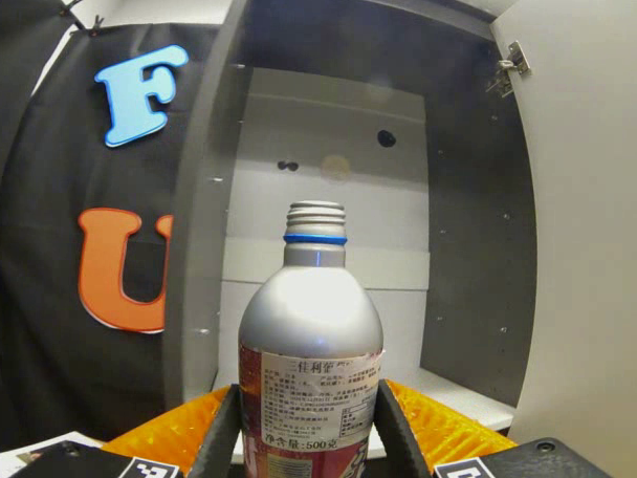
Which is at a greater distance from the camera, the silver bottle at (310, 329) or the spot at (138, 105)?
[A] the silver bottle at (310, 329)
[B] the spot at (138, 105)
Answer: [B] the spot at (138, 105)
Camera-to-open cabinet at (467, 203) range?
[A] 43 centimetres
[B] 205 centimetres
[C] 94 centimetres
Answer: [A] 43 centimetres
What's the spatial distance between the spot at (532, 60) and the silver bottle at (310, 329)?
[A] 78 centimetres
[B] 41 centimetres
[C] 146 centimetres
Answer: [B] 41 centimetres
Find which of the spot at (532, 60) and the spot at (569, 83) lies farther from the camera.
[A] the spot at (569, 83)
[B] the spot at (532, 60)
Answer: [B] the spot at (532, 60)
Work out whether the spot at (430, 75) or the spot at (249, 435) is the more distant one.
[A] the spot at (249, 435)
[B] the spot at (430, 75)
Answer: [B] the spot at (430, 75)
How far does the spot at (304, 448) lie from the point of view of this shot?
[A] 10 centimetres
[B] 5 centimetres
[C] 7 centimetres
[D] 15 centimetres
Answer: [A] 10 centimetres
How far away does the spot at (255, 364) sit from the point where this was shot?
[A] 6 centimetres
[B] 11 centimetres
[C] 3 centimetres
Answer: [B] 11 centimetres
